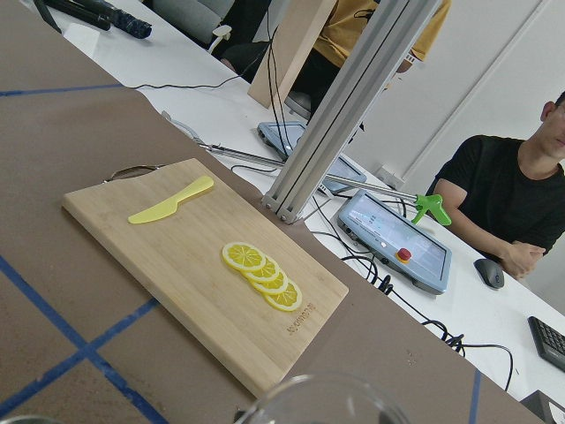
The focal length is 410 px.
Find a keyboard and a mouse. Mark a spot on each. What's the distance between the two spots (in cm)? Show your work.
Keyboard: at (550, 340), depth ≈ 100.9 cm
Mouse: at (491, 273), depth ≈ 112.9 cm
Gap in the image plane ≈ 17.3 cm
Depth gap = 112.9 − 100.9 = 12.0 cm
Total distance = √(gap in the image plane² + depth gap²) = √(17.3² + 12.0²) = 21.1 cm
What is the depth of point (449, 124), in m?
2.298
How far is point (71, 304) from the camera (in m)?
0.404
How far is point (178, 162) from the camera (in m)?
0.644
